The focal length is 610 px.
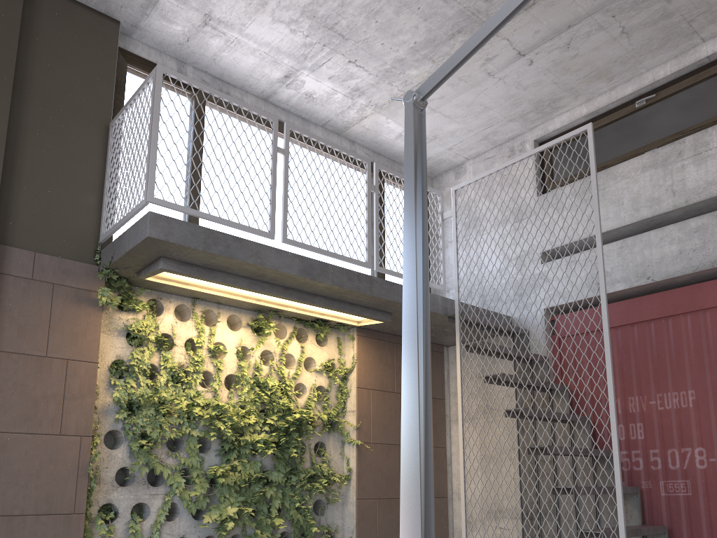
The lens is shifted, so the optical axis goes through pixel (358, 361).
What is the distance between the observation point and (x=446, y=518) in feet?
20.3

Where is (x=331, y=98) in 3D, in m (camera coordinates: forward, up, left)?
(5.67, 2.43, 0.25)

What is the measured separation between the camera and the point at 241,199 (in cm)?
538

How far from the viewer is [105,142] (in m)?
4.50

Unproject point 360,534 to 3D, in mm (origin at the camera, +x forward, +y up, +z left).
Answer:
(5431, -1526, -15)

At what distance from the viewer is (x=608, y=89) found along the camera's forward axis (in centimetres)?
553

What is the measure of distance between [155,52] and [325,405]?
129 inches

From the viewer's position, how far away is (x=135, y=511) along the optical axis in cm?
456

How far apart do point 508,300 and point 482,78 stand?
2.05 meters

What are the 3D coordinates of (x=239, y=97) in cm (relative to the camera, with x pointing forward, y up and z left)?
(551, 236, 106)

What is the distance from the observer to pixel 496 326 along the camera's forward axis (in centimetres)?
554

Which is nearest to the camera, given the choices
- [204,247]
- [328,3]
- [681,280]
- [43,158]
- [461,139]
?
[204,247]

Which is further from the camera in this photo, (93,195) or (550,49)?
(550,49)

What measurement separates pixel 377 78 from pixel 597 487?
3861 mm

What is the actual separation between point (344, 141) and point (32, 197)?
319 centimetres

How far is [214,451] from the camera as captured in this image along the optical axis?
483cm

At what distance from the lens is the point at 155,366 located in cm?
464

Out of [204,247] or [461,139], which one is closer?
[204,247]

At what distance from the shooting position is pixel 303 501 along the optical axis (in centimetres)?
516

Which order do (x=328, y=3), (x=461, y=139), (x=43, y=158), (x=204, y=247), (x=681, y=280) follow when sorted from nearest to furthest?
1. (x=204, y=247)
2. (x=43, y=158)
3. (x=328, y=3)
4. (x=681, y=280)
5. (x=461, y=139)

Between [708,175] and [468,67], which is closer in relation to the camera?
[708,175]

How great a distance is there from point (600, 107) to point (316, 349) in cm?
340

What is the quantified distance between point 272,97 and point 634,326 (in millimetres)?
3818
